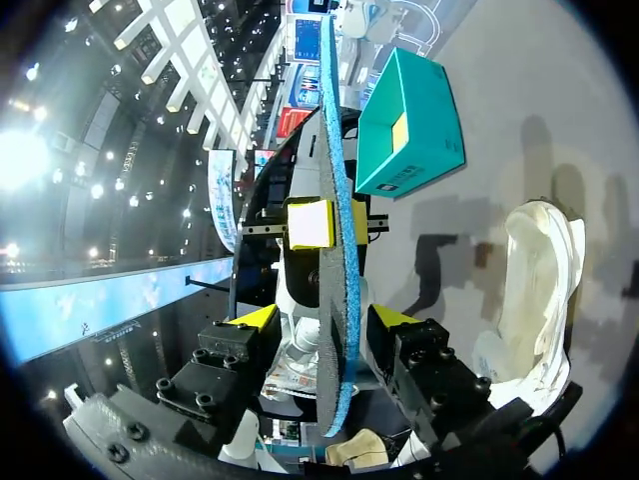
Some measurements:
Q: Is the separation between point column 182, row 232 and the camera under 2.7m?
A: no
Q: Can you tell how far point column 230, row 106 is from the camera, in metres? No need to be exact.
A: Looks like 6.1m.
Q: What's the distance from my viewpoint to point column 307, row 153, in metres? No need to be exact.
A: Depth: 2.6m.
